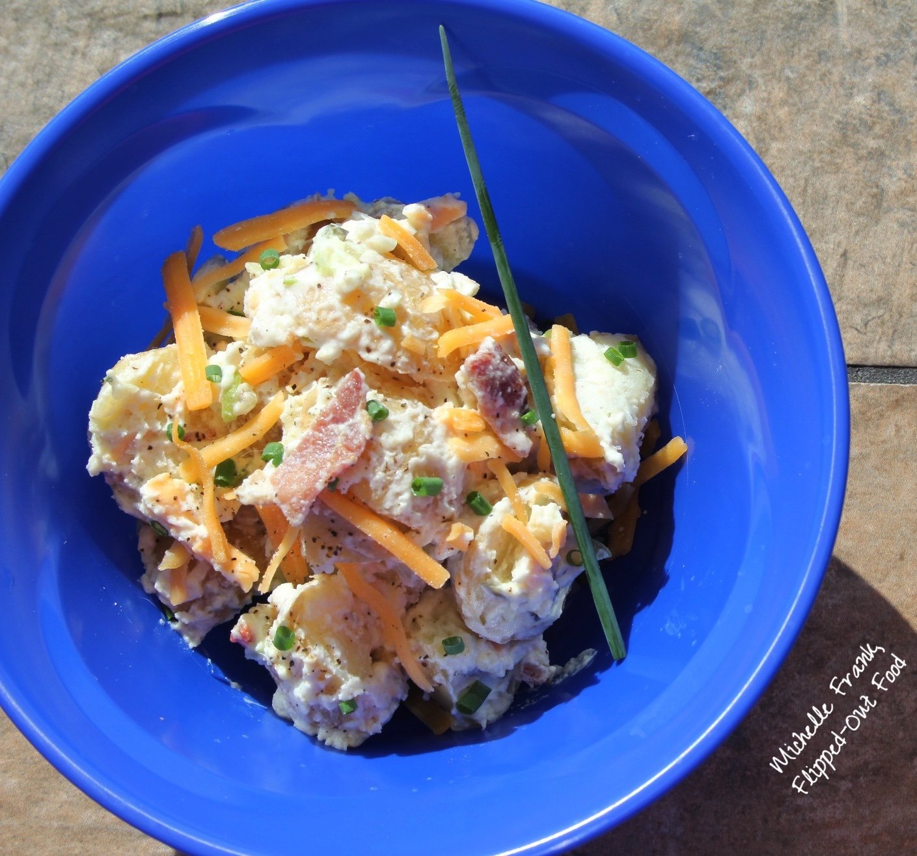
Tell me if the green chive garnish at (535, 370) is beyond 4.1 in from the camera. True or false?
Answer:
true
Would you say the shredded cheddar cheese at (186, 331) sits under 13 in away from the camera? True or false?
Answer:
true
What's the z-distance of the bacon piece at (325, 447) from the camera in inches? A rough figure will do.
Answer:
9 in
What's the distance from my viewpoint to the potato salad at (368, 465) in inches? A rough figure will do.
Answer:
9 in
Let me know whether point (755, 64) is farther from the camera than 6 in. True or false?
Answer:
true
